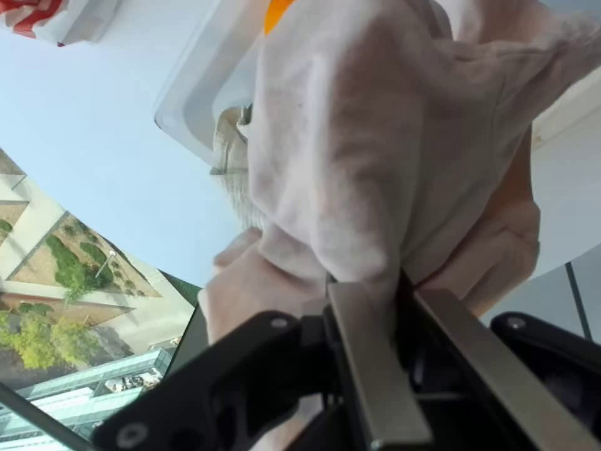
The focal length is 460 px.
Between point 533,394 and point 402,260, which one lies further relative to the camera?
point 402,260

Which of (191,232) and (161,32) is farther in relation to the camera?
(191,232)

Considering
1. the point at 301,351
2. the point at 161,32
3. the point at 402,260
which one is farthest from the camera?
the point at 161,32

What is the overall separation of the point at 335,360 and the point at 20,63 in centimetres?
69.9

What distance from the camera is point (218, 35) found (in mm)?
383

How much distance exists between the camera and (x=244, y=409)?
0.324ft

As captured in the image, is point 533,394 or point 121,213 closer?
point 533,394

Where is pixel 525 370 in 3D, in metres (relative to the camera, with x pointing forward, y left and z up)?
(0.096, -0.046, -0.030)

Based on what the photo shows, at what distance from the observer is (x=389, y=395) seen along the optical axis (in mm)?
85

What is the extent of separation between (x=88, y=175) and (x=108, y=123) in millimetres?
129

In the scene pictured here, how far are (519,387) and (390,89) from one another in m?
0.078

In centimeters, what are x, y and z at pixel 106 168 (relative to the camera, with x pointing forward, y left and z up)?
(73.4, 31.5, 9.3)

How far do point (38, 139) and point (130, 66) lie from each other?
242 mm

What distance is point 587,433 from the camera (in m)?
0.076

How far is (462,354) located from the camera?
0.334 ft

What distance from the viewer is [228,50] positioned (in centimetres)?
39.2

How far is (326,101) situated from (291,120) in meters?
0.016

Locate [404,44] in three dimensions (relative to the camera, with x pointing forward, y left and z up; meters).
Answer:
(0.122, -0.027, 0.048)

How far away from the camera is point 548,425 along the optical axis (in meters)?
0.078

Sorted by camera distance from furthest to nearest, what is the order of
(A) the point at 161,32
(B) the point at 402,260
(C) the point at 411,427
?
(A) the point at 161,32 > (B) the point at 402,260 > (C) the point at 411,427

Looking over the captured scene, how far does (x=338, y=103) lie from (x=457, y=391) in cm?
7.7

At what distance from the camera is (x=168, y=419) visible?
0.080 m

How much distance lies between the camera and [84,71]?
613mm
